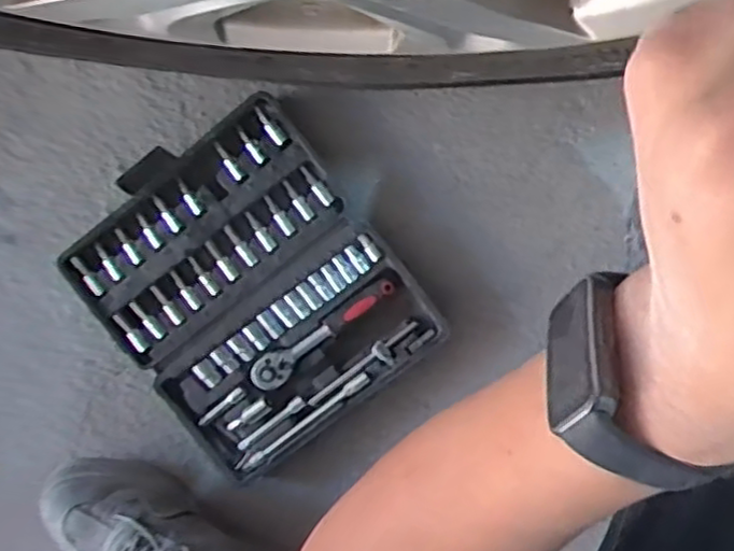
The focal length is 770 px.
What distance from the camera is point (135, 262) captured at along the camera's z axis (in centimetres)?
58.9

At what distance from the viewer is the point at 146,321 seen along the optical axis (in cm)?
58.7

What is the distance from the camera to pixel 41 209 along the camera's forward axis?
0.571 metres

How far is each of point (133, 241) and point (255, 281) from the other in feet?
0.315

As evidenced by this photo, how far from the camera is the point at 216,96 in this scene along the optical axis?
58.9 cm

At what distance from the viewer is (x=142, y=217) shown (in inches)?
22.84

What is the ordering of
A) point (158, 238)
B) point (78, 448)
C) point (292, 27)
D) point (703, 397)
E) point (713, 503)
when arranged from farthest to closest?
point (78, 448)
point (158, 238)
point (292, 27)
point (713, 503)
point (703, 397)

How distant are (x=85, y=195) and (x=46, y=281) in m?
0.085

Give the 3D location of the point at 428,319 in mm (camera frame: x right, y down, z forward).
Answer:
(48, 34, 606)

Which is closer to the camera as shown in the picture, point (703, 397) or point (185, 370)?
point (703, 397)

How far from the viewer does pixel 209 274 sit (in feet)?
1.941

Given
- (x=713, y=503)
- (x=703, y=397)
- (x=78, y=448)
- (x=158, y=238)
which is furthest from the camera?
(x=78, y=448)

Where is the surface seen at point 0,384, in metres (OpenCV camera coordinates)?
(-0.305, 0.091, 0.644)

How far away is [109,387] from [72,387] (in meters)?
0.030

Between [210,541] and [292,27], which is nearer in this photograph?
[292,27]

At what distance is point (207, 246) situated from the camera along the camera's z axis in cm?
59.9

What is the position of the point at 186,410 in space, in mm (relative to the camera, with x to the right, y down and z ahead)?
(-144, 108, 618)

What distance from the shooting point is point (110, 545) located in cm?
59.3

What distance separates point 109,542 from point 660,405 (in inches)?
20.29

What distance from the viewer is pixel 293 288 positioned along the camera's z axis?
1.951ft

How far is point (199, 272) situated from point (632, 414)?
1.452 ft

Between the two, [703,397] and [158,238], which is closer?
[703,397]

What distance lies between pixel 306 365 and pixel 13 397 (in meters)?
0.249
